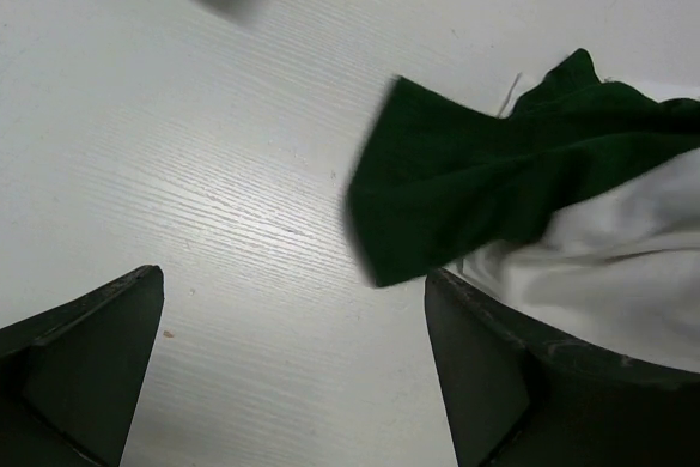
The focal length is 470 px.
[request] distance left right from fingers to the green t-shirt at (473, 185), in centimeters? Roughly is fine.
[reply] My estimate is 12 centimeters right.
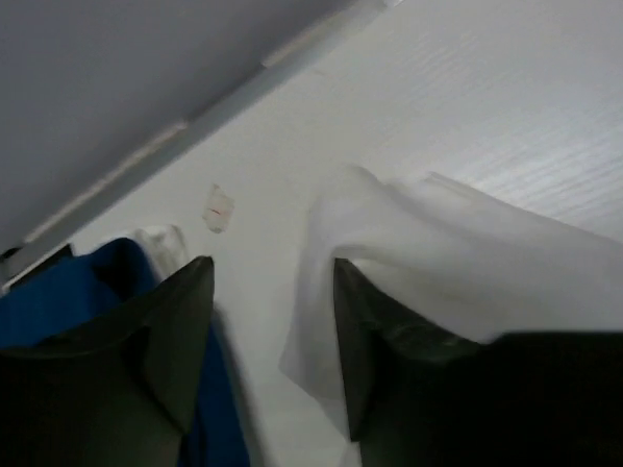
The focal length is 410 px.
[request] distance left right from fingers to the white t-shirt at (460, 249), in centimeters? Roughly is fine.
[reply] My estimate is 9 centimeters right.
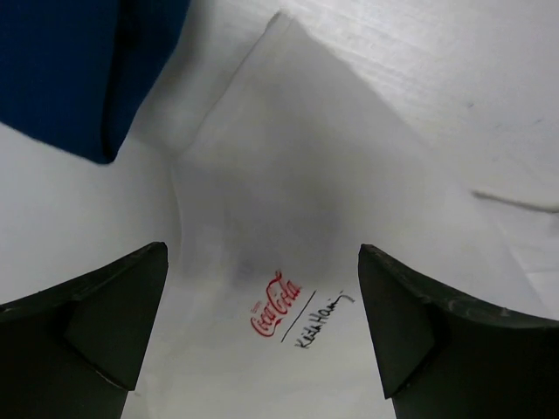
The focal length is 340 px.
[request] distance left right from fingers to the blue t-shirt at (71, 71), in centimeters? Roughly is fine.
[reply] My estimate is 6 centimeters left.
